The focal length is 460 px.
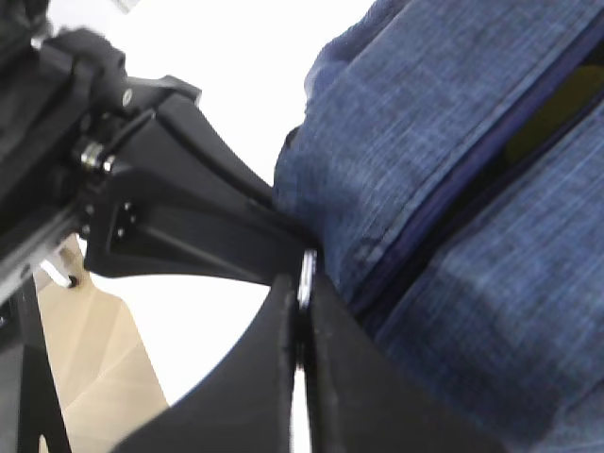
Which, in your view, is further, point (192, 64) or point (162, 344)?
point (192, 64)

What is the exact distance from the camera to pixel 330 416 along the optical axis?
0.063 meters

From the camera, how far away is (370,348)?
83mm

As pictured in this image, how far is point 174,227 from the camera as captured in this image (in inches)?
6.54

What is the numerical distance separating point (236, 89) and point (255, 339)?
1.654 ft

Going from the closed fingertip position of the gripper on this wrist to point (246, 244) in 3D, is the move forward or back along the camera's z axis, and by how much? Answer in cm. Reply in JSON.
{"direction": "forward", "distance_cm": 3.6}

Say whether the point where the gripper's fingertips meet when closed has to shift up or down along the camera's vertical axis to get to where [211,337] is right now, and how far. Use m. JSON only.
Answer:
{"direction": "down", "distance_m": 0.080}

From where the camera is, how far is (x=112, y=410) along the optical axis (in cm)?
144.1

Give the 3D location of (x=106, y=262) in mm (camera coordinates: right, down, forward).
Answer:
(-73, 20, 171)

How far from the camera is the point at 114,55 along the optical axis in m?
0.153

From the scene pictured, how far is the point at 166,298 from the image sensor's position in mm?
432

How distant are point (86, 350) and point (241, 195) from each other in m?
1.729

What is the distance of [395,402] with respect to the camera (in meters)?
0.067

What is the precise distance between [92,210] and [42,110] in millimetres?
36

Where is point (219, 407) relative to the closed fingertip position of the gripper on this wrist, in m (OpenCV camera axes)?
(-0.011, 0.002, -0.056)

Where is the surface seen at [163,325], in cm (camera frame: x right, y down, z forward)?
(-12.6, 10.4, 41.8)

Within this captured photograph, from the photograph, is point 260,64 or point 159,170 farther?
point 260,64

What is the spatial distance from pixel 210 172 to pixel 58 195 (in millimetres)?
48

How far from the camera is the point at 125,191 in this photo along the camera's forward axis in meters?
0.153

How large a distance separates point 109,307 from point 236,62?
4.502ft

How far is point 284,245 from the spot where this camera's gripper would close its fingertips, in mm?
34

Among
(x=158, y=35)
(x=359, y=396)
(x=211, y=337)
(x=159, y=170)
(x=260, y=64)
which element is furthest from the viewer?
(x=158, y=35)

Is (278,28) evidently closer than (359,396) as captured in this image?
No

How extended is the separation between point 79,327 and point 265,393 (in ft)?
6.200

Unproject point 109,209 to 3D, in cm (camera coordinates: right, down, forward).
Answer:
(-6.6, 0.0, 15.8)

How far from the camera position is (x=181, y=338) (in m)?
0.400

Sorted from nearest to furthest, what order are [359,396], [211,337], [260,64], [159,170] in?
[359,396] < [159,170] < [211,337] < [260,64]
